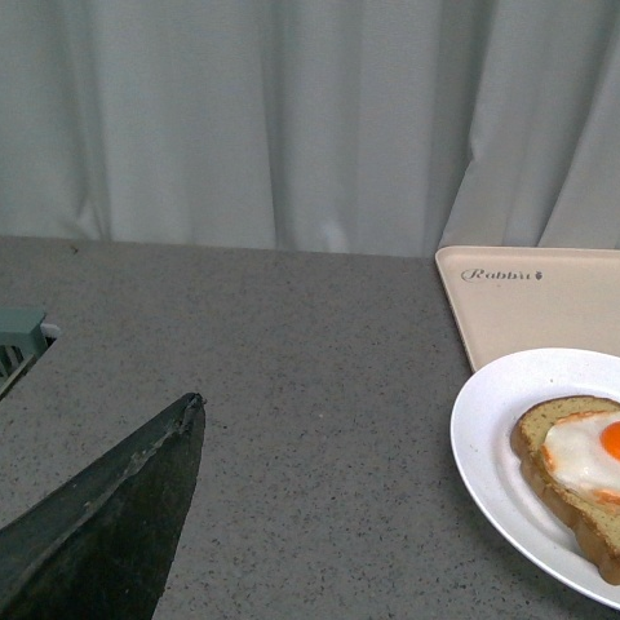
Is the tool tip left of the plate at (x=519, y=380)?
Yes
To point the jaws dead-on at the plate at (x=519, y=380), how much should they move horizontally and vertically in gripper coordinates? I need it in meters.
In the gripper's frame, pointing the fingers straight at the plate at (x=519, y=380) calls for a shift of 0.116 meters right and 0.189 meters down.
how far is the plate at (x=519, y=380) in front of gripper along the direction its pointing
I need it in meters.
The gripper's remaining advance to be level with the plate at (x=519, y=380) is 0.262 meters.
